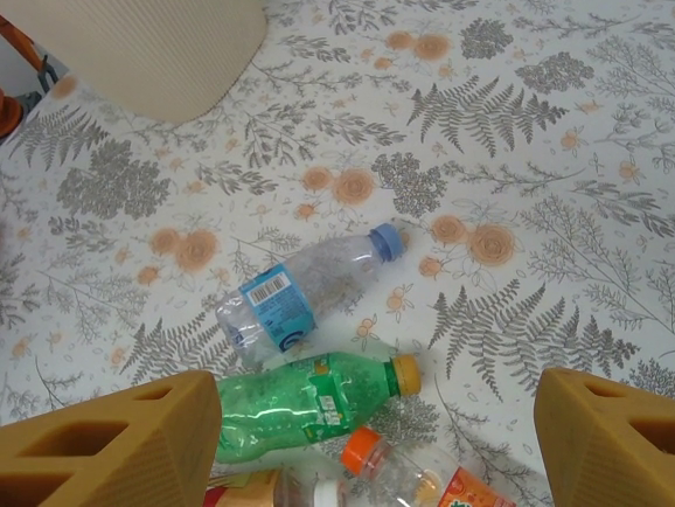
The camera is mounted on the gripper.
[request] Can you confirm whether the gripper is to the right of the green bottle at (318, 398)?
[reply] Yes.
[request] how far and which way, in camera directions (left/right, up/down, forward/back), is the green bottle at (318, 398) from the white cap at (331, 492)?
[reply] Left by 0.4 in, up by 2.3 in, forward by 0.5 in.
